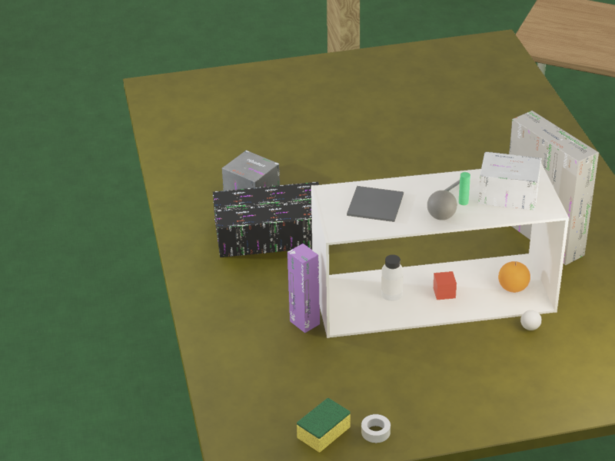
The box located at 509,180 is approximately 0.11 m in width.
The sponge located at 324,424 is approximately 0.06 m in width.
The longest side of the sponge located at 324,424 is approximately 0.10 m.
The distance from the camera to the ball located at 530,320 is 2.58 m.
